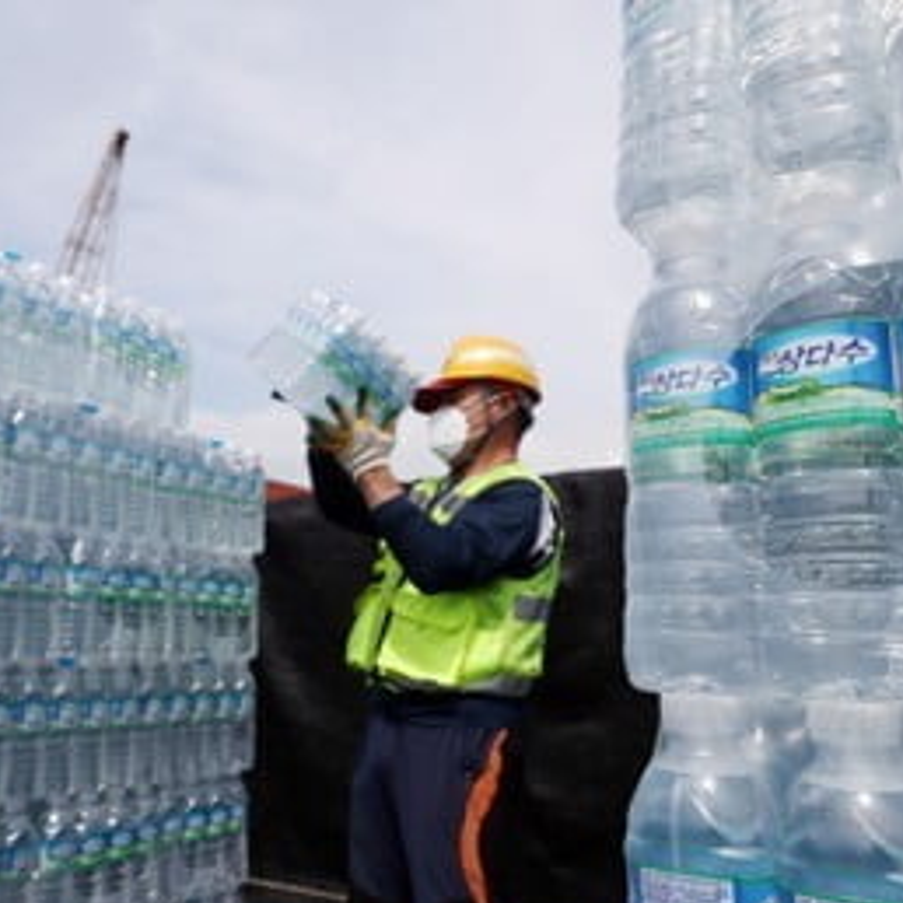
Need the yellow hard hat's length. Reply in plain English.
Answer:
It's 0.27 metres long.
